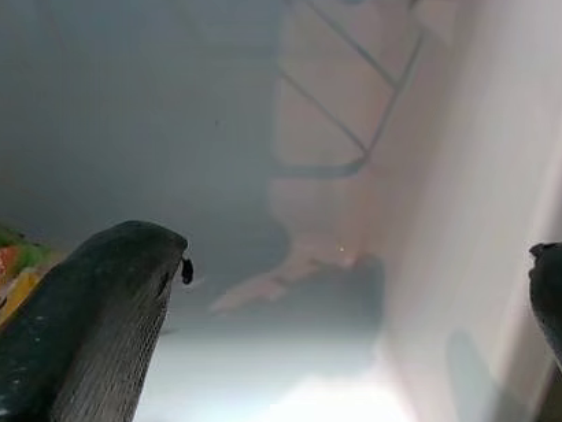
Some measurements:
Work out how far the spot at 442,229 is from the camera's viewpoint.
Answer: 0.210 meters
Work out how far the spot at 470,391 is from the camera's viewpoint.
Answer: 0.179 meters
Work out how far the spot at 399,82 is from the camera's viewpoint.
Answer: 0.272 meters
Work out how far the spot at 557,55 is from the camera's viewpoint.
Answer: 0.132 meters
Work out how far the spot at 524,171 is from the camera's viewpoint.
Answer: 0.147 meters
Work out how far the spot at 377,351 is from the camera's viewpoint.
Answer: 0.277 meters
